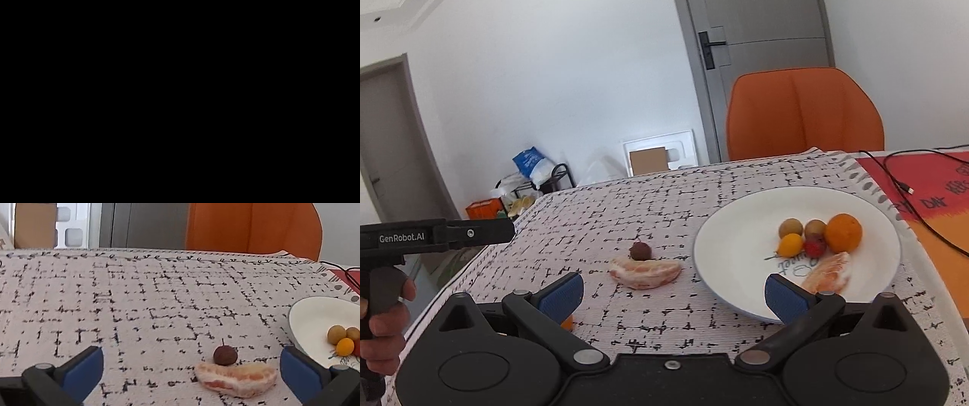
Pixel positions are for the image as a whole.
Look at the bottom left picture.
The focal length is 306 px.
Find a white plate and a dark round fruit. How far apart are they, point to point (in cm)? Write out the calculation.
White plate: pixel (310, 315), depth: about 40.3 cm
Dark round fruit: pixel (225, 355), depth: about 31.5 cm
Offset across the image: about 13.4 cm
Depth offset = 40.3 - 31.5 = 8.8 cm
Straight-line distance = sqrt(offset across the image^2 + depth offset^2) = sqrt(13.4^2 + 8.8^2) = 16.0 cm
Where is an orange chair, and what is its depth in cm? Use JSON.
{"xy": [254, 208], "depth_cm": 90.6}
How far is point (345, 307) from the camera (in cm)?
42.5
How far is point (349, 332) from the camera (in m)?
0.380
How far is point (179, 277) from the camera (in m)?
0.477
